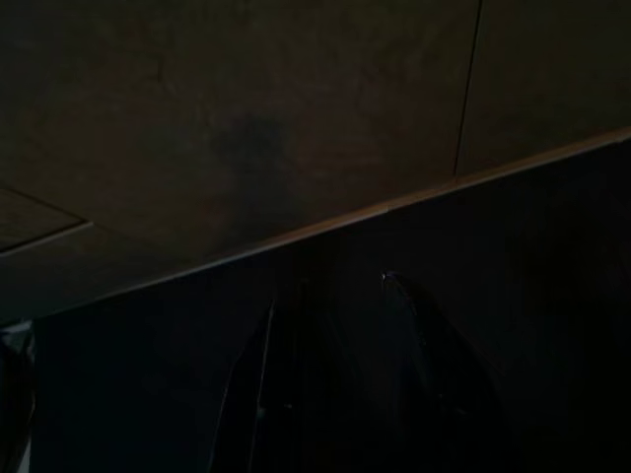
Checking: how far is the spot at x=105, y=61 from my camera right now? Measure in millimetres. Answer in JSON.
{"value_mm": 298}

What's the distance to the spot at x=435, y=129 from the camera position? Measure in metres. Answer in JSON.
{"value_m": 0.478}

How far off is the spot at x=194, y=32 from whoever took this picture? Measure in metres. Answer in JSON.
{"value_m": 0.290}

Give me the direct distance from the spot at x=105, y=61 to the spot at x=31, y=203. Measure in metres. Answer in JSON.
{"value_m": 0.241}

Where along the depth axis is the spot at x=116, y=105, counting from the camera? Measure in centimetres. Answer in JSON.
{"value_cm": 33.9}

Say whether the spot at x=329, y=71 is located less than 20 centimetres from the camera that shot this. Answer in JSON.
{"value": false}

